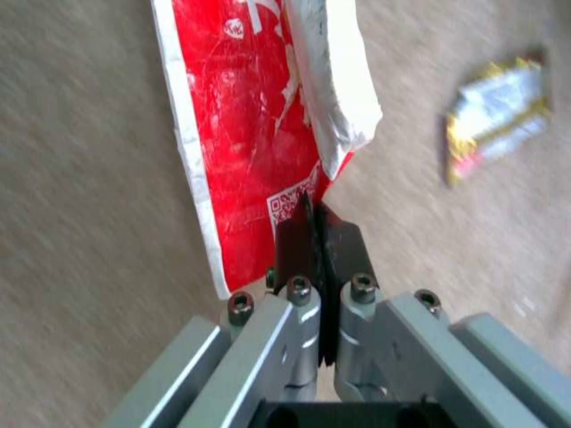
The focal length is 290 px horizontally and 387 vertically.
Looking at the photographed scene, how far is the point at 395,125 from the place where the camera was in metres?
0.24

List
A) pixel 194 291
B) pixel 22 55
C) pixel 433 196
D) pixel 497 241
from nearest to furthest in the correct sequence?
pixel 22 55, pixel 194 291, pixel 433 196, pixel 497 241

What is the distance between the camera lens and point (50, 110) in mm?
124

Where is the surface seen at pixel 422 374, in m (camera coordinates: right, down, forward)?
(0.033, 0.029, 0.069)

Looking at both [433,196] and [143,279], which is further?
[433,196]

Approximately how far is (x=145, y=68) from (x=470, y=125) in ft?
0.92

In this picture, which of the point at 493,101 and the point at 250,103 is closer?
the point at 250,103

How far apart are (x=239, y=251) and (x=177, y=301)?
4.2 centimetres

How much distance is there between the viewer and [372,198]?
230 millimetres

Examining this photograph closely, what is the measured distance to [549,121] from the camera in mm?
394

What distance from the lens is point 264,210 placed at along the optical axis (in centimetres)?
15.0

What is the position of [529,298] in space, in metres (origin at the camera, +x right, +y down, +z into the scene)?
(0.340, 0.087, 0.403)

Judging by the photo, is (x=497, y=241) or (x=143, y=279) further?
(x=497, y=241)

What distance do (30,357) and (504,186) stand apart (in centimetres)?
43.6

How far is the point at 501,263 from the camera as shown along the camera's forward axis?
0.35m

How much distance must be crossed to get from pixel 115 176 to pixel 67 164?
0.02 meters

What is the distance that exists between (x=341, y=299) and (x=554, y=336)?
22.27 inches

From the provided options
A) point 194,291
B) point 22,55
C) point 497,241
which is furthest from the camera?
point 497,241

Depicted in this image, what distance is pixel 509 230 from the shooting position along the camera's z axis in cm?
35.7

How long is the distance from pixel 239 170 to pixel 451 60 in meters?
0.23

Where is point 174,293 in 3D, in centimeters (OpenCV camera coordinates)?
(-6.0, 3.2, 15.7)

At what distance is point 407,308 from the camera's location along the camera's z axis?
3.05 inches

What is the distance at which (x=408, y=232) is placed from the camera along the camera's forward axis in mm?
256
